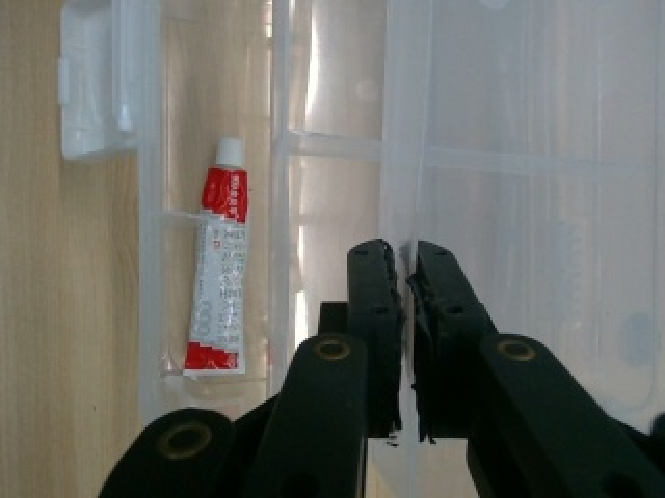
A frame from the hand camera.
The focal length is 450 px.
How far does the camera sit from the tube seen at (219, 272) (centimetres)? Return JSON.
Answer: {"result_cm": 25.4}
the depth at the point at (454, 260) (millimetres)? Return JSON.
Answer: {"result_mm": 97}
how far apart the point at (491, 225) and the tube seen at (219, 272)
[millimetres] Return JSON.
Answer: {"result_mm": 146}
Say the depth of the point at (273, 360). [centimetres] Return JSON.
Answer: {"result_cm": 27.9}
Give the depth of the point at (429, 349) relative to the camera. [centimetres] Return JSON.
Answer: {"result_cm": 8.0}
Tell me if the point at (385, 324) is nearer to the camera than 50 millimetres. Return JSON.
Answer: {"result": false}
